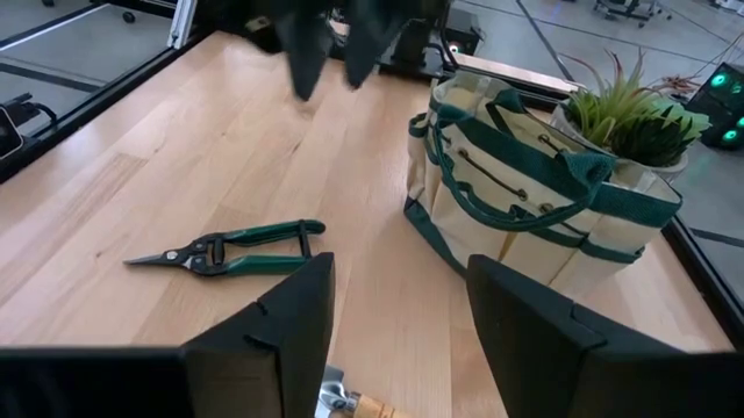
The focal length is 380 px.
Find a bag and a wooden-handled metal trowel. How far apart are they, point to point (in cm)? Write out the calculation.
Bag: at (523, 199), depth ≈ 27.2 cm
Wooden-handled metal trowel: at (329, 400), depth ≈ 25.4 cm
Offset in the image plane ≈ 19.4 cm
Depth offset = 27.2 - 25.4 = 1.8 cm
Total distance = √(offset in the image plane² + depth offset²) = √(19.4² + 1.8²) = 19.5 cm
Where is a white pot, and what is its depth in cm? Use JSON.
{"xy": [678, 167], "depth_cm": 33.9}
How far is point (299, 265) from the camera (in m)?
0.32
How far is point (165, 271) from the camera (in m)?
0.31
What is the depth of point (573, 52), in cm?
343.5
